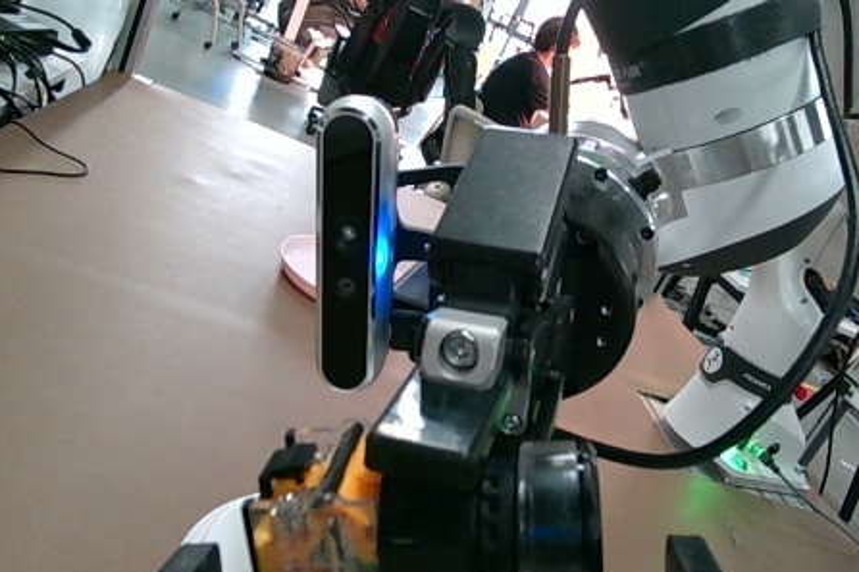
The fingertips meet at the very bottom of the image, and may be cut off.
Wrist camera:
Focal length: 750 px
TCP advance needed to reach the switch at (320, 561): 1 centimeter
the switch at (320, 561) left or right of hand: left
